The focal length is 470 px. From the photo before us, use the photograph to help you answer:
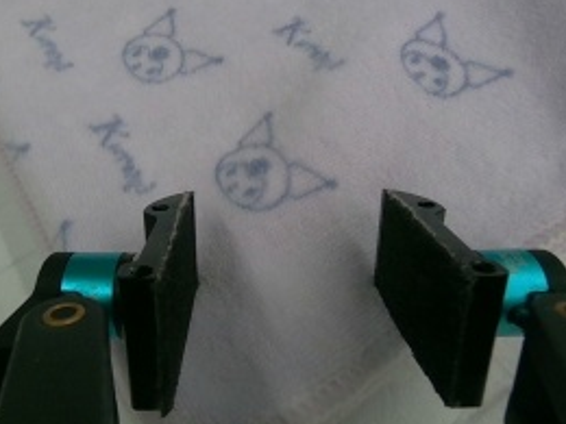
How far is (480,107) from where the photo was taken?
0.421 ft

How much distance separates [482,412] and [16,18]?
0.186 metres

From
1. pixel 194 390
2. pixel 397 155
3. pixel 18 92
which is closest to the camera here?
pixel 194 390

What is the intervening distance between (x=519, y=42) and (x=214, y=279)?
11.6 cm

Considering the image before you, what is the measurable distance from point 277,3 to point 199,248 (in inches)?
3.81

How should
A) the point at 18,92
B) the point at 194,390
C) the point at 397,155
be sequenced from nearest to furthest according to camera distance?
the point at 194,390, the point at 397,155, the point at 18,92

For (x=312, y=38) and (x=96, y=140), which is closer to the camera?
(x=96, y=140)

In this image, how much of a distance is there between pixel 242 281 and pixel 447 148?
0.061m

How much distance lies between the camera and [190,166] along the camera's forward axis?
12.2 cm

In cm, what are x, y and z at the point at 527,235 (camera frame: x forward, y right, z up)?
(10.5, 5.1, -0.5)

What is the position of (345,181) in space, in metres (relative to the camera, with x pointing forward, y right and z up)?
(0.116, 0.015, 0.007)

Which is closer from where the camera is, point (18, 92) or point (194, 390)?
point (194, 390)

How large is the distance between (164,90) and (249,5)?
47 millimetres

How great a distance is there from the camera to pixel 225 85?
0.139 m

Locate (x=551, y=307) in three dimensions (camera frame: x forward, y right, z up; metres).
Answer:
(0.070, 0.038, -0.014)

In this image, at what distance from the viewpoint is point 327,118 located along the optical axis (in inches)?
4.99

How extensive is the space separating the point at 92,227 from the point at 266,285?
4.6cm

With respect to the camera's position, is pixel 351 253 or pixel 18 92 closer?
pixel 351 253

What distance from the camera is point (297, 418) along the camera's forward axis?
0.098 metres

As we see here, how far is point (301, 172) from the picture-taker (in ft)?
0.385

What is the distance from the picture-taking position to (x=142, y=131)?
128mm

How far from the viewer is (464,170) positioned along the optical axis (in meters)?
0.117

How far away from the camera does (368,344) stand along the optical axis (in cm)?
9.6
